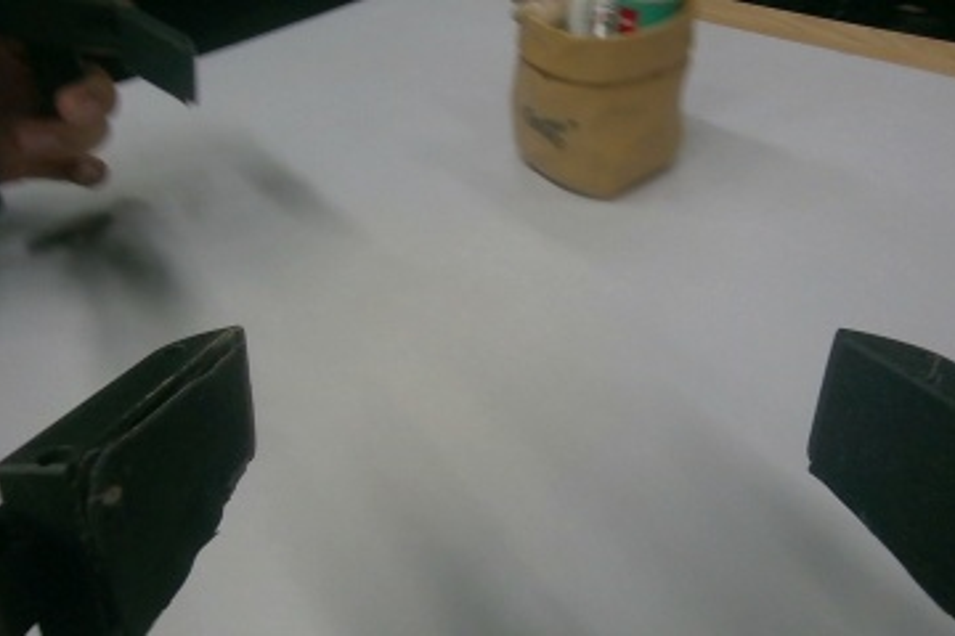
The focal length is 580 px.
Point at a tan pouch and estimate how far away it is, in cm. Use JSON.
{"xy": [598, 86], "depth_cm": 23.6}
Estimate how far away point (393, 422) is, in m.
0.201
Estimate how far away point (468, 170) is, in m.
0.311
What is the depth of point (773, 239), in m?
0.242
